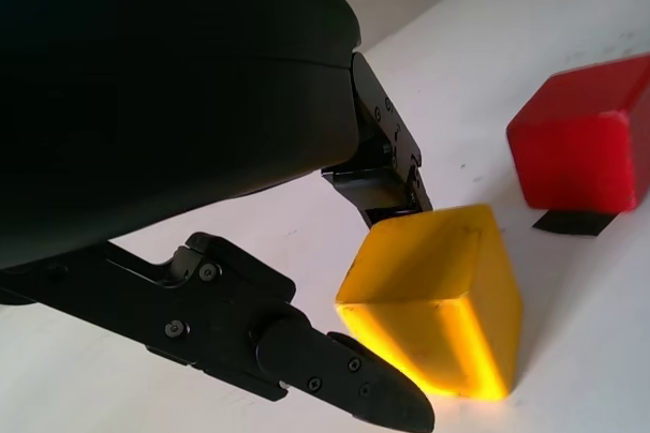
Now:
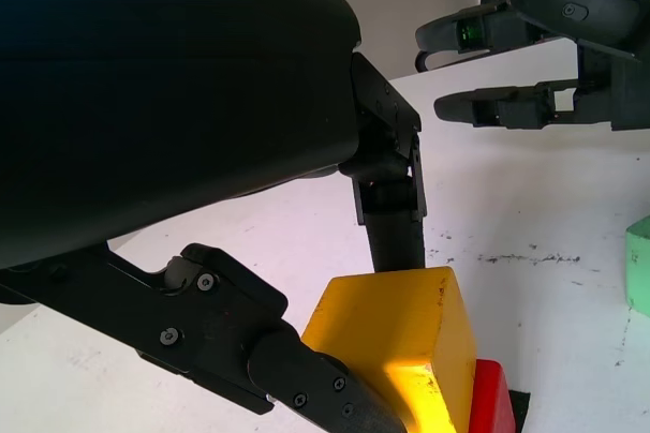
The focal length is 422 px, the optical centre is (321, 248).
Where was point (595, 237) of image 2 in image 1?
out of view
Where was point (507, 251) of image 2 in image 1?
out of view
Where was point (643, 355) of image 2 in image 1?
out of view
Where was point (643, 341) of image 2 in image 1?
out of view
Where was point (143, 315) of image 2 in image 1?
on the gripper
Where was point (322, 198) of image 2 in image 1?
[501, 35]
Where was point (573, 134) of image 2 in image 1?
out of view
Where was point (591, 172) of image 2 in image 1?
out of view
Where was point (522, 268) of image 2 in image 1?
out of view
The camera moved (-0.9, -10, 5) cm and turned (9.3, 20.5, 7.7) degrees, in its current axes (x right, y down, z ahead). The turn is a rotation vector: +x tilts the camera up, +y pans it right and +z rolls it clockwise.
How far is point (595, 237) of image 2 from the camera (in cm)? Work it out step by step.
Same point in image 1: out of view, so can't triangulate
Estimated depth ≈ 23.8 cm
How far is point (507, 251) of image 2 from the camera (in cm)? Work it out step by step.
Same point in image 1: out of view, so can't triangulate
Estimated depth ≈ 26.1 cm
